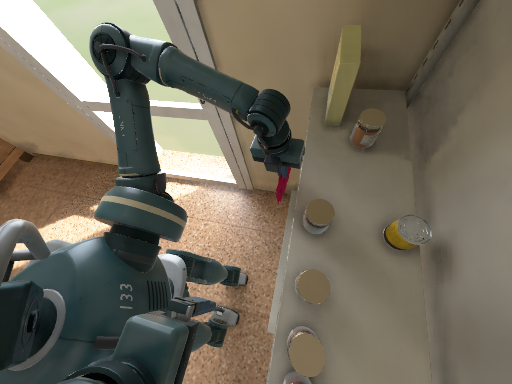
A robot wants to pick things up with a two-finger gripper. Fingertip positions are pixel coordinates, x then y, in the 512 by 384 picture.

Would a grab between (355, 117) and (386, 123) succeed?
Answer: Yes

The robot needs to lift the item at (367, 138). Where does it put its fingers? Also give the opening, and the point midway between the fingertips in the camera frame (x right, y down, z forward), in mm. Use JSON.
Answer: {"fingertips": [[353, 120], [384, 130]], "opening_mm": 89, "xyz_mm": [334, -196, 605]}

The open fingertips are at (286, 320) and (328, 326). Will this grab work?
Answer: No

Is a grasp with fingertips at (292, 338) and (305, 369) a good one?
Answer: No

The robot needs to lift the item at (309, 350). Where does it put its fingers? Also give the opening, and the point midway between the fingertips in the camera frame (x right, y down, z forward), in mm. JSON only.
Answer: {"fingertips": [[284, 357], [326, 342]], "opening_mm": 88, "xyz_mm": [99, 316, 408]}

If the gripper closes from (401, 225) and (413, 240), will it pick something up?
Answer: No

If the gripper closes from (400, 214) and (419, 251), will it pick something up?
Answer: Yes

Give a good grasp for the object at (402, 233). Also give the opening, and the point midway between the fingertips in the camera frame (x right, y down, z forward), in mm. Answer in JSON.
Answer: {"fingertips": [[394, 216], [420, 250]], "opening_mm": 90, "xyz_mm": [359, 97, 486]}

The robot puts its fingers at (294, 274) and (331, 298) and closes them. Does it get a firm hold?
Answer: Yes

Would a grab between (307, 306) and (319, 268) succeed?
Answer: Yes

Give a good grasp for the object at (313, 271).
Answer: [[308, 265], [316, 308]]

